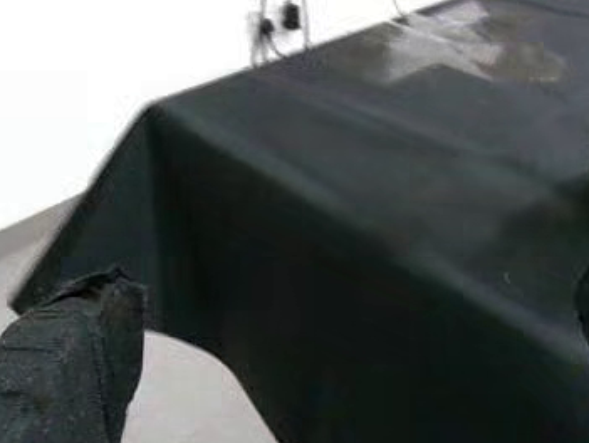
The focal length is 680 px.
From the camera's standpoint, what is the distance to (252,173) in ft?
0.86

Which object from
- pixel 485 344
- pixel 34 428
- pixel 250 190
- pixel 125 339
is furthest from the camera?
pixel 250 190

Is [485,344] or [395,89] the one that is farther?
[395,89]

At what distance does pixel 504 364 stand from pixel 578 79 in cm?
19.3

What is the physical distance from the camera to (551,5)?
0.41 metres

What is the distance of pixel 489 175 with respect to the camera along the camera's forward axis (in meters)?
0.25

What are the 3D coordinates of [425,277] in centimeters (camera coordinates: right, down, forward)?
(4.0, 1.7, 20.8)

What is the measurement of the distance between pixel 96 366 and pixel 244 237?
0.622ft

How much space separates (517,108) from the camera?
0.30 meters

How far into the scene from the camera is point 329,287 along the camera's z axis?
0.778 feet

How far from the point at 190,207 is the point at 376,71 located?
115 mm

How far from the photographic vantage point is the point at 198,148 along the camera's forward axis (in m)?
0.28

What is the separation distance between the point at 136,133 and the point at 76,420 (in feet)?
0.81

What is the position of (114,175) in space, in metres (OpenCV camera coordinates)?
(-0.082, -0.021, 0.313)

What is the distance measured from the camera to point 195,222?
0.975 ft

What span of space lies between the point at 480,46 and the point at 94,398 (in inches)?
12.92

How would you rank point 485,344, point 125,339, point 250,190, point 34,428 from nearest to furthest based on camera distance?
point 34,428 → point 125,339 → point 485,344 → point 250,190

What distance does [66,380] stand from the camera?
0.244 feet

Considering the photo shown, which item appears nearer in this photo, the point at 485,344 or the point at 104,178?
the point at 485,344

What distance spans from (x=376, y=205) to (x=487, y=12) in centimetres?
22.2

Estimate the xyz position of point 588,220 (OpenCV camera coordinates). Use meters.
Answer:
(0.099, 0.000, 0.228)

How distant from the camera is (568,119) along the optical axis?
0.949ft
